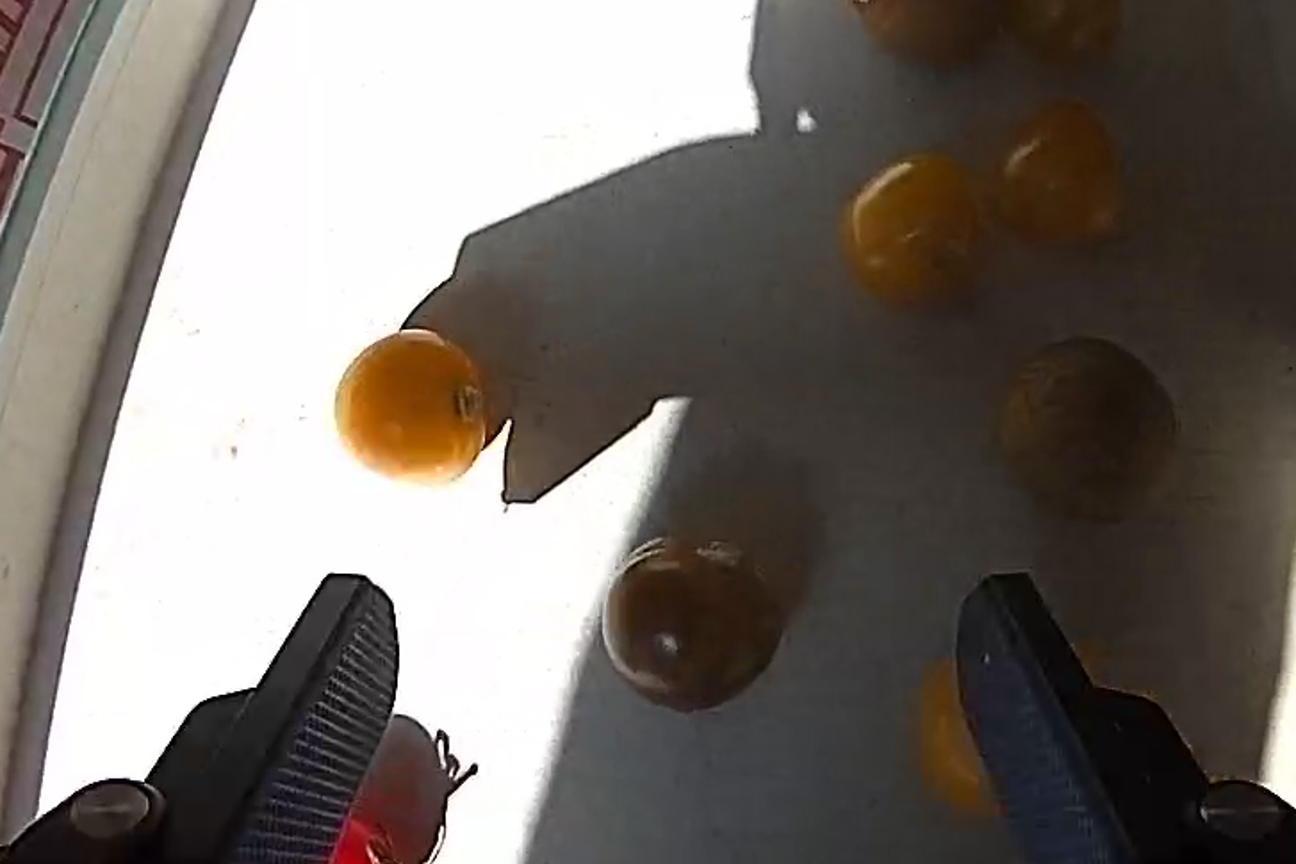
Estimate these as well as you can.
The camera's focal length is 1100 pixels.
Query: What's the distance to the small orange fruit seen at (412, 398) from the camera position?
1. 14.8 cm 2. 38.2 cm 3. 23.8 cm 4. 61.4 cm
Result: 1. 14.8 cm
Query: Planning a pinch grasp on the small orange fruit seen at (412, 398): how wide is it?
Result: 2.2 cm
